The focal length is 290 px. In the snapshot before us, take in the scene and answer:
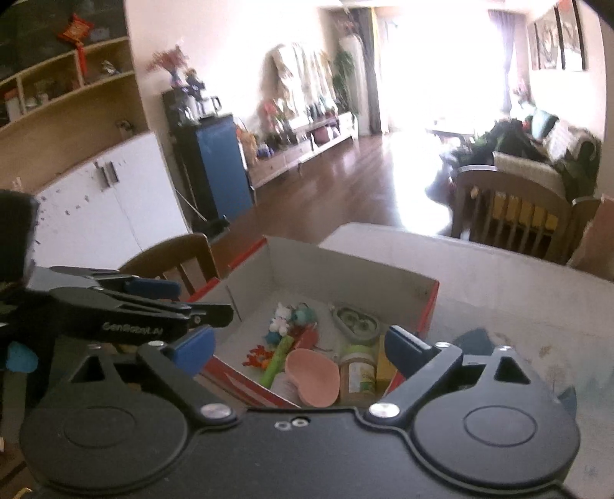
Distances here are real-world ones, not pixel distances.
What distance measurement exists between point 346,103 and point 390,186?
223.6 cm

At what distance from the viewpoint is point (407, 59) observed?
3535 millimetres

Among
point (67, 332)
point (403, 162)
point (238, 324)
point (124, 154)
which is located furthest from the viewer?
point (403, 162)

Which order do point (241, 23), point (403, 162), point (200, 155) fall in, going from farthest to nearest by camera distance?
point (403, 162) > point (241, 23) > point (200, 155)

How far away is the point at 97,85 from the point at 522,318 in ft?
7.260

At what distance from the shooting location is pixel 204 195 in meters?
2.175

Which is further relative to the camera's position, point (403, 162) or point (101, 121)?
point (403, 162)

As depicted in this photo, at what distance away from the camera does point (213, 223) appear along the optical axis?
2.177m

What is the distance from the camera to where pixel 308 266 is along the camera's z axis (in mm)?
447

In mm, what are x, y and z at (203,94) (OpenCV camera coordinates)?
(-877, -1516, 2150)

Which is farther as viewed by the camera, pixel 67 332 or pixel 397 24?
pixel 397 24

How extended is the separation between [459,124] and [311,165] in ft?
6.438

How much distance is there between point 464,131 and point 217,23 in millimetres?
2793

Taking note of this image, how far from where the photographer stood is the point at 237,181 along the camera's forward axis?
233.9 centimetres

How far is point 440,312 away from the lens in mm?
411

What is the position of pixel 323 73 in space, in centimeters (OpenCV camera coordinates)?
(30.6, -264.4, 337.8)

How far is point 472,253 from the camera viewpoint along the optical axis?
508 mm

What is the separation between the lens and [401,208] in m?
2.272

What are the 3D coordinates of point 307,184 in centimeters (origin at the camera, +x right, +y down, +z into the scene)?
(6.4, -81.6, 293.0)

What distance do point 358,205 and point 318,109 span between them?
1951 mm

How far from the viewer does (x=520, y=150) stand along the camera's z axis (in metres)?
1.497

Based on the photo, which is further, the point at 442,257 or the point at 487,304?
the point at 442,257

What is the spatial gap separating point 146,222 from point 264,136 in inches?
69.95
